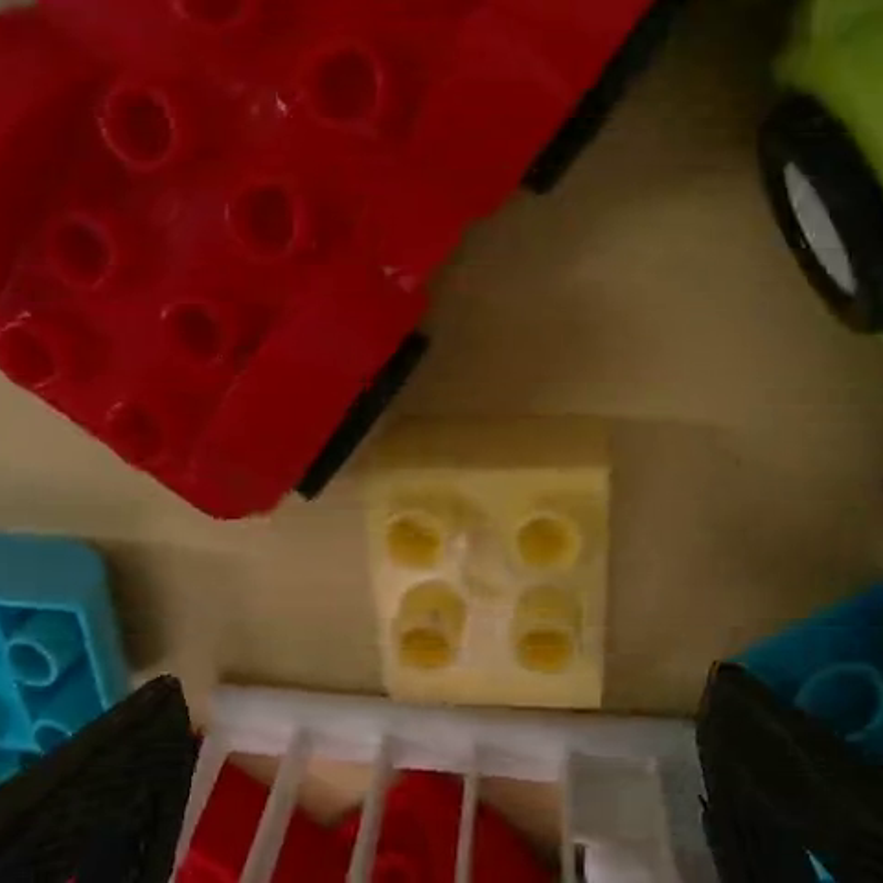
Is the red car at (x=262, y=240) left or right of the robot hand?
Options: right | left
left

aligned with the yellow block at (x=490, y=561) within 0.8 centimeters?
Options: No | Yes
No

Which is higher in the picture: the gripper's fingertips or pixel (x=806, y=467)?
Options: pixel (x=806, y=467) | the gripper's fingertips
pixel (x=806, y=467)

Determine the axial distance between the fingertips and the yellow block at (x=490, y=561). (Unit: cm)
0.7 centimeters

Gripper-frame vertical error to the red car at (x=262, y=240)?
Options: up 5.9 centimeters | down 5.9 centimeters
up 5.9 centimeters

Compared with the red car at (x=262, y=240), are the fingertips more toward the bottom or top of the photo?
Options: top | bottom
bottom

